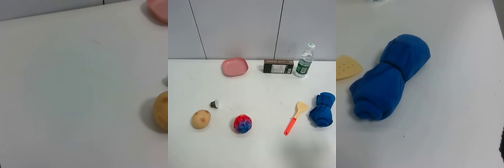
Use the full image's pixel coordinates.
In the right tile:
How far must the fingertips go to be at the blue cloth seen at (390, 76)?
About 25 centimetres.
